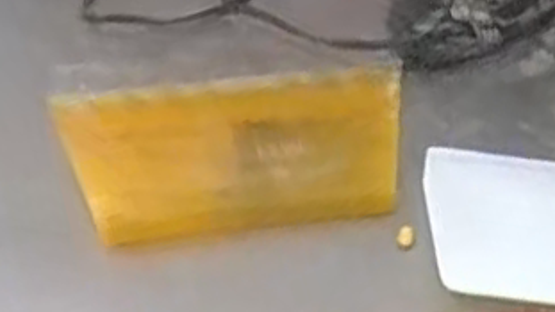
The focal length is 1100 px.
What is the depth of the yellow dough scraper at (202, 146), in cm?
56.5
